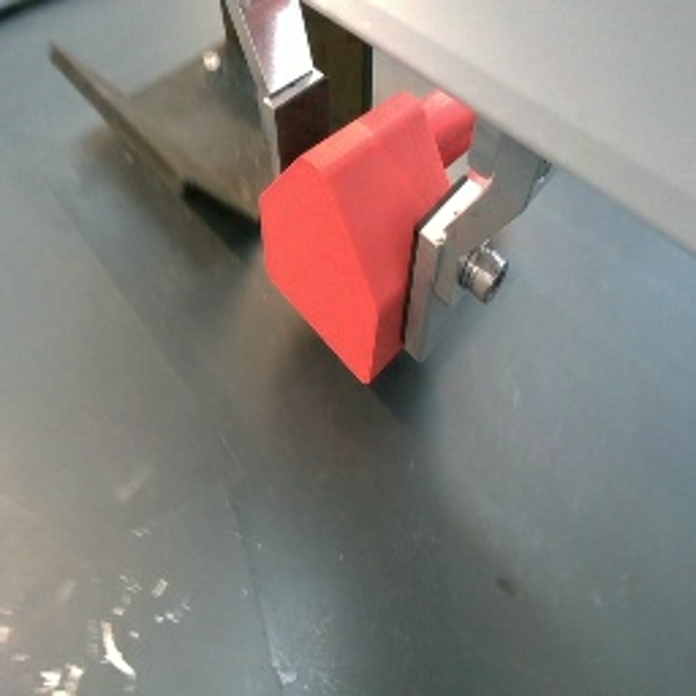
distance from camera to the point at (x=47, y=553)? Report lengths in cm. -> 12.9 centimetres.
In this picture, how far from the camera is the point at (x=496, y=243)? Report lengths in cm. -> 18.6 centimetres.
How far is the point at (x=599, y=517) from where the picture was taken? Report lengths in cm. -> 13.0 centimetres.
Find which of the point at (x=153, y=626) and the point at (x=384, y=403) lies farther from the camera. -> The point at (x=384, y=403).
